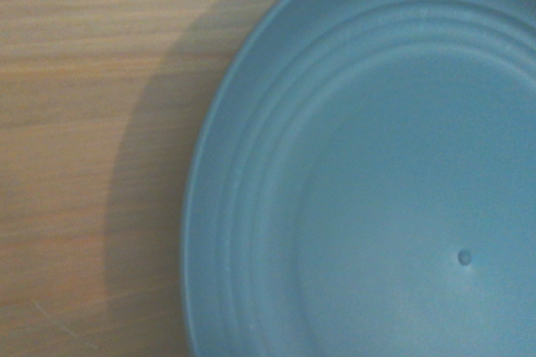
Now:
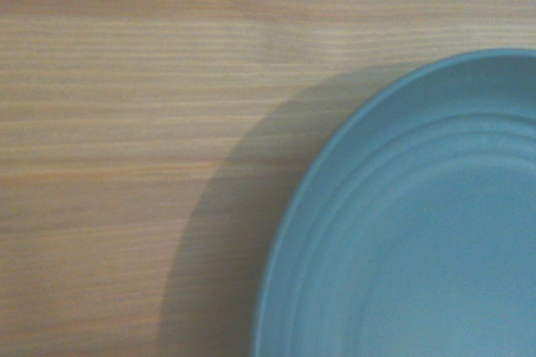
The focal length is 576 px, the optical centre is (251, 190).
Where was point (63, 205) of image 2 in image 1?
[31, 102]
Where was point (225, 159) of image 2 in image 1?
[187, 53]
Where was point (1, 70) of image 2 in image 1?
out of view
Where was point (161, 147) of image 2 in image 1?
[123, 43]
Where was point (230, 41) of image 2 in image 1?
out of view
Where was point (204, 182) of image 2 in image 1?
[168, 76]
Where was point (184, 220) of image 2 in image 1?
[151, 113]
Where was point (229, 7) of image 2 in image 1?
out of view
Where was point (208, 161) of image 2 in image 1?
[170, 55]
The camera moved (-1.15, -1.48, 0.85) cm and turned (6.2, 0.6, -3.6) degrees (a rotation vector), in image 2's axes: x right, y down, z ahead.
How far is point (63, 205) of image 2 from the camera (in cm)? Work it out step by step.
In image 1: (31, 102)
Lens distortion: small
Corrected for the turn = (31, 102) rotated by (-6.2, -0.6, 3.6) degrees = (31, 151)
Parallax in y = 151 - 205 = -54 px
Pixels from centre = 151 - 190 = -39 px
Depth = (focal length * move down - pixels from centre * move ahead) / parallax = (576 * (-1.48) - (-39) * 0.85) / (-54) = (-852.48 - (-33.15)) / (-54) = -819.33 / (-54) = 15.2 cm
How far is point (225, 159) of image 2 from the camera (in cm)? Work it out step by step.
In image 1: (187, 53)
Lens distortion: small
Corrected for the turn = (187, 53) rotated by (-6.2, -0.6, 3.6) degrees = (189, 113)
Parallax in y = 113 - 159 = -46 px
Pixels from centre = 113 - 190 = -77 px
Depth = (focal length * move down - pixels from centre * move ahead) / parallax = (576 * (-1.48) - (-77) * 0.85) / (-46) = (-852.48 - (-65.45)) / (-46) = -787.03 / (-46) = 17.1 cm
